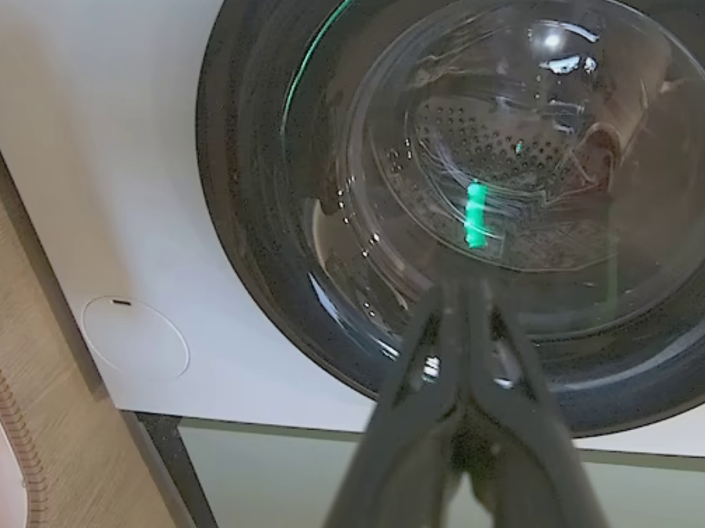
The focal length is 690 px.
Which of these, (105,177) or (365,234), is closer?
(365,234)

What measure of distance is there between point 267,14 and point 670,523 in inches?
25.74

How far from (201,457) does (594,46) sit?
649 millimetres

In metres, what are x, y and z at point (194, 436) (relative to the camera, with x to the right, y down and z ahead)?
(-0.172, 0.191, 0.827)

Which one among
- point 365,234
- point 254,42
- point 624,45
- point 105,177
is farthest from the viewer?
point 105,177

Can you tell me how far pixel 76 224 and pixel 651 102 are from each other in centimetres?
49.7

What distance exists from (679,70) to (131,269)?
497 millimetres

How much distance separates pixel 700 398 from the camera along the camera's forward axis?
0.53 metres

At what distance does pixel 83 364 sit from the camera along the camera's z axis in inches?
31.47

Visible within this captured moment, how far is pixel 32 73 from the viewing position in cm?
56.8

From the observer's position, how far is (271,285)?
0.57 metres

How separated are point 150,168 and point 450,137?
0.805ft

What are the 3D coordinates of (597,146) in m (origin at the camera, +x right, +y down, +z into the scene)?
(0.177, -0.086, 0.476)

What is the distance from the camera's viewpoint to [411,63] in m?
0.48

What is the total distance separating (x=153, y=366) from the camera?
746 millimetres

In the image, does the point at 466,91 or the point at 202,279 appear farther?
the point at 202,279

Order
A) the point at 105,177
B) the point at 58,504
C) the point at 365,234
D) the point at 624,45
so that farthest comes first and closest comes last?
the point at 58,504 → the point at 105,177 → the point at 365,234 → the point at 624,45

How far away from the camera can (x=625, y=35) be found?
415 millimetres

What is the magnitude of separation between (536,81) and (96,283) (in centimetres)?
45.2

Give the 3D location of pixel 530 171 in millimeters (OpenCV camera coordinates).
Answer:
(134, -70, 507)

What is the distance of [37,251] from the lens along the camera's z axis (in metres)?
0.72

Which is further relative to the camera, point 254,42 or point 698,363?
point 698,363

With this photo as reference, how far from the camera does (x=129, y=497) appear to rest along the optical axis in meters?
0.91
